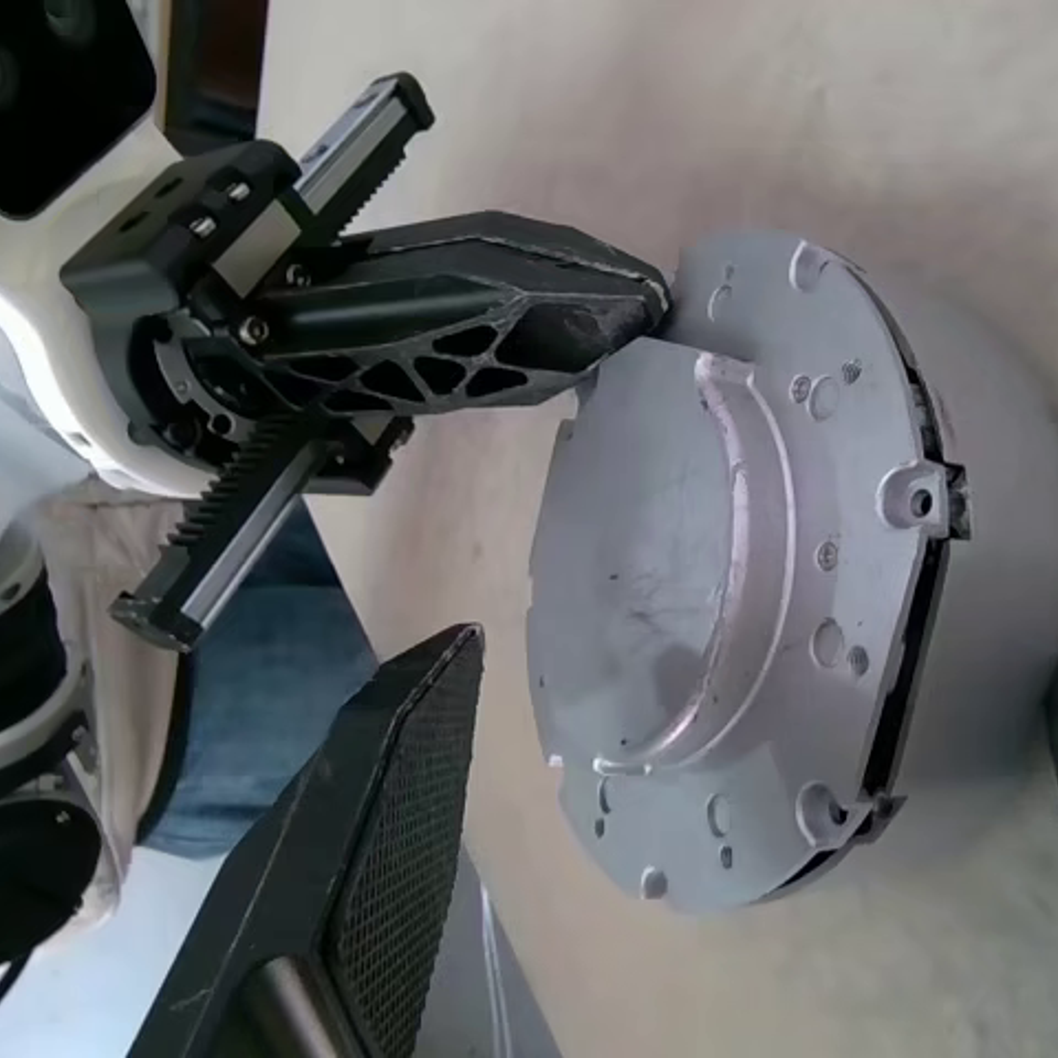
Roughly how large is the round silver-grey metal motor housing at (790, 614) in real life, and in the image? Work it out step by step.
True span ~ 7.3 cm
Endpoints: (717, 908), (875, 278)
Apparent span = sqrt((875 - 717)**2 + (908 - 278)**2) = 650 px
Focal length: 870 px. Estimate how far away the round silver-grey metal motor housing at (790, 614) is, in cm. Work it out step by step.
Distance = focal length * true span / apparent span = 870 * 7.3 / 650 = 9.8 cm
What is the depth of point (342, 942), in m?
0.061
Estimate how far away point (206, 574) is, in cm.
13.6
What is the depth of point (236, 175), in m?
0.139
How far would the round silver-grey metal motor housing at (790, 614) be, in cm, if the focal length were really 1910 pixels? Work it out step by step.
Distance = focal length * true span / apparent span = 1910 * 7.3 / 650 = 21.5 cm
